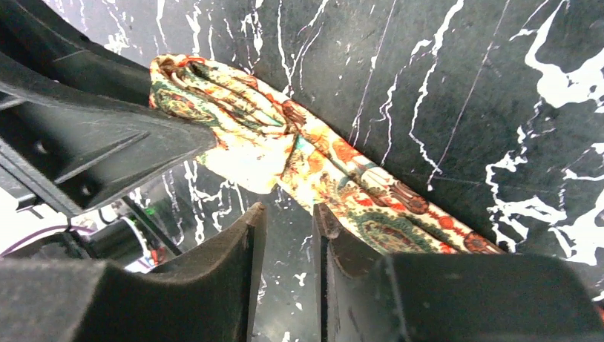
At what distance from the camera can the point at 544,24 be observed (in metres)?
0.09

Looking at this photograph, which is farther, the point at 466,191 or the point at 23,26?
the point at 23,26

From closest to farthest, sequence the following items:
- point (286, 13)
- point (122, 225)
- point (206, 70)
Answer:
point (286, 13)
point (206, 70)
point (122, 225)

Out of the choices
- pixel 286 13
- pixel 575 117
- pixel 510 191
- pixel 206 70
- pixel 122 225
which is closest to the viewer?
pixel 575 117

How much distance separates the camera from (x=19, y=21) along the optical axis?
157mm

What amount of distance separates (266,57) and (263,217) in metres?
0.09

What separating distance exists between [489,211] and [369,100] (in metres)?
0.07

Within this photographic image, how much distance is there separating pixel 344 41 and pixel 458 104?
2.12 inches

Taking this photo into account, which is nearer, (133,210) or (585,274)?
(585,274)

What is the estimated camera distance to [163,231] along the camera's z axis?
0.41 metres

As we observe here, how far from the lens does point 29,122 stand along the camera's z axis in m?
0.14

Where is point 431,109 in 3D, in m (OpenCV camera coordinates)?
(0.051, -0.024, 0.125)

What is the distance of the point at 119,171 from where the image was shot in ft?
0.57

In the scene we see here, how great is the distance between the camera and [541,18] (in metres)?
0.09

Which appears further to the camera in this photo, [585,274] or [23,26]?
[23,26]

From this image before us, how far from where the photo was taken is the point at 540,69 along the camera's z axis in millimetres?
98

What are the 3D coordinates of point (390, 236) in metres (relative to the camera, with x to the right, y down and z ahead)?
(0.041, 0.030, 0.149)

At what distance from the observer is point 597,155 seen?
0.320 ft

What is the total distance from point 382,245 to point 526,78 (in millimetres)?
90

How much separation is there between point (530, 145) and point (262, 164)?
118 millimetres

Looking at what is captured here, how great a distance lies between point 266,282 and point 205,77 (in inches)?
7.10

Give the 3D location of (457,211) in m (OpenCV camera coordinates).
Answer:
(0.066, 0.017, 0.135)

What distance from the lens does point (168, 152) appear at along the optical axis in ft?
0.57
